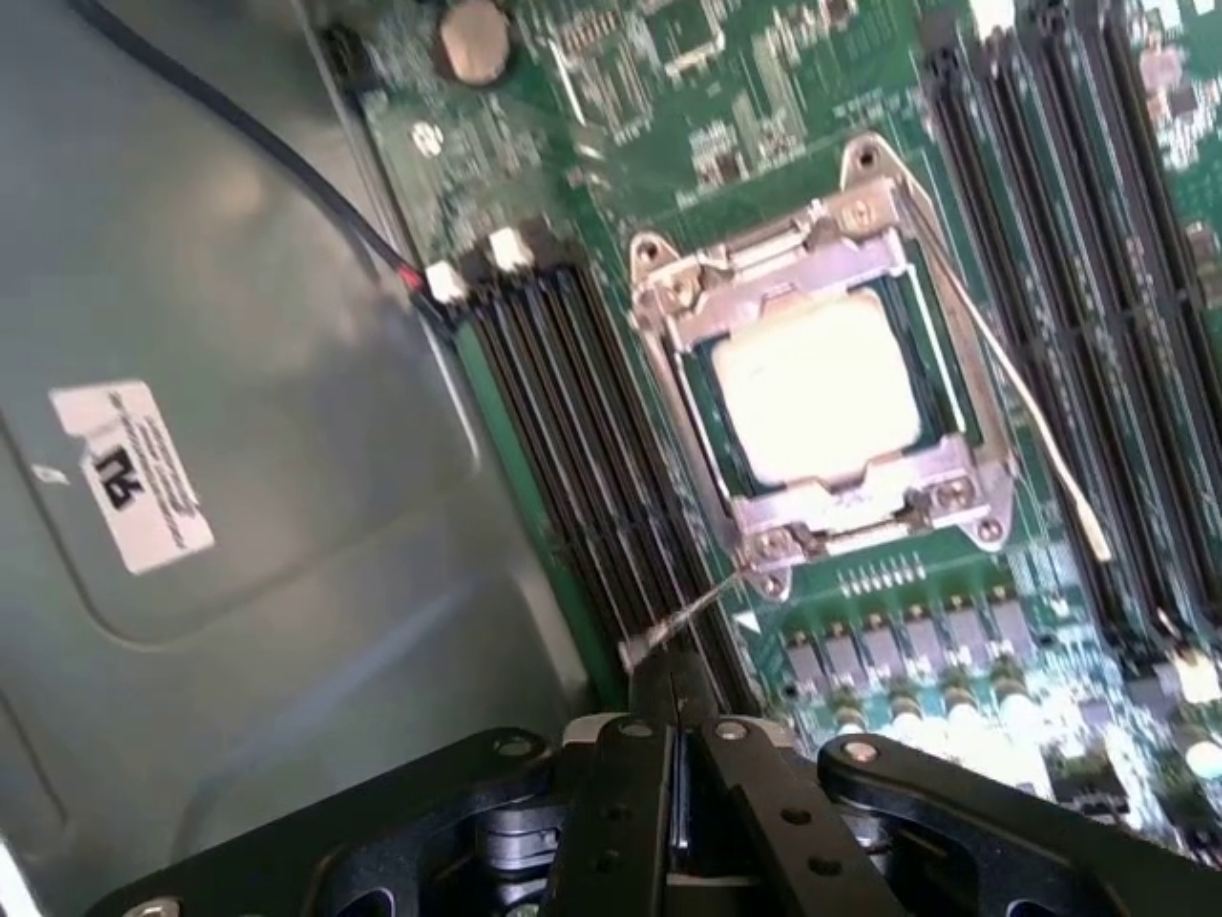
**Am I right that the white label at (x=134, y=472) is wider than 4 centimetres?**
Nope.

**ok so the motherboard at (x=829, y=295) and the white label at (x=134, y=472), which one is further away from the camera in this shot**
The motherboard.

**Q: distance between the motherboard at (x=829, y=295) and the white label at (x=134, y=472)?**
Roughly 14.7 centimetres.

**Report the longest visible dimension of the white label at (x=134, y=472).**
Roughly 3.0 centimetres.

